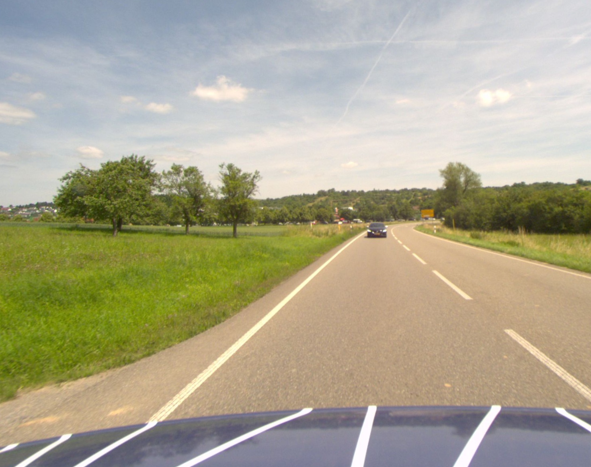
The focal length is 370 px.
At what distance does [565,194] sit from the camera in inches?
1652

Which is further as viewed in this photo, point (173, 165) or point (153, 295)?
point (173, 165)

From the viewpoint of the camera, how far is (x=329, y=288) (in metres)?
9.14

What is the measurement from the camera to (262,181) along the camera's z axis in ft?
107

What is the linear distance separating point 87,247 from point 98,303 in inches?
383

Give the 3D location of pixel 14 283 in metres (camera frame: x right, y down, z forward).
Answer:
(-5.78, 1.04, 9.34)

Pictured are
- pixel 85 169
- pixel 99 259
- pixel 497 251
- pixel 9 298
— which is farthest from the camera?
pixel 85 169

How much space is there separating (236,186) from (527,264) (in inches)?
918

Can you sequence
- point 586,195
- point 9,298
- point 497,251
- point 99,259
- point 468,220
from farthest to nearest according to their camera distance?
1. point 468,220
2. point 586,195
3. point 497,251
4. point 99,259
5. point 9,298

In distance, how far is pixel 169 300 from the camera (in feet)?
29.6

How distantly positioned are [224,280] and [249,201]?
1995 cm

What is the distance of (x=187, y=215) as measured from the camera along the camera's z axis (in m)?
35.0

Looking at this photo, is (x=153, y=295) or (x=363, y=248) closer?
(x=153, y=295)

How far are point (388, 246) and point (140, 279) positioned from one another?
16263mm

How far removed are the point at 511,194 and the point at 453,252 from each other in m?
42.2

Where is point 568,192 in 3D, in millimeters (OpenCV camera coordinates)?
(34788, -5199, 40269)

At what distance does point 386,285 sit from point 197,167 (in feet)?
97.9

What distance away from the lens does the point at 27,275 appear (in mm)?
9503

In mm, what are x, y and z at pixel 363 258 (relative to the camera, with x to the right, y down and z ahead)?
(3115, 1095, 15905)

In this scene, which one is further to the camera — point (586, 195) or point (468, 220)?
point (468, 220)

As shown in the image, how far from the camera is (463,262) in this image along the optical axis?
1345cm

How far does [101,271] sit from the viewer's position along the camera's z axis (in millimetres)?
11258

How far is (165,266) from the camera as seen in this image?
12.5 metres
